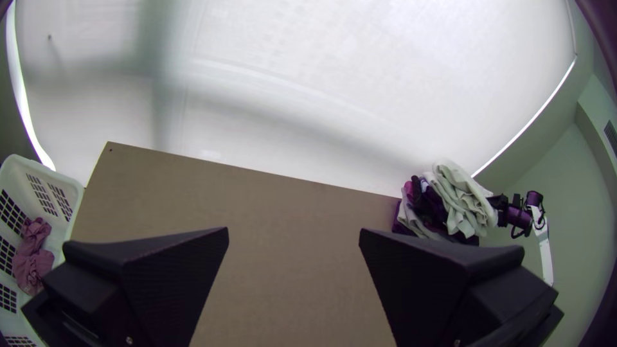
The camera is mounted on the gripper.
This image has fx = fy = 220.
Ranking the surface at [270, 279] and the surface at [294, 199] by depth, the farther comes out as the surface at [294, 199].
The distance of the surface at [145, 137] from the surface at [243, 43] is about 0.37 metres.
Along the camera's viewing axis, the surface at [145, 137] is 0.50 metres out.
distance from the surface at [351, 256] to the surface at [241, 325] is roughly 0.32 metres
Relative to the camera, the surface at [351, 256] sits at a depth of 0.53 metres.
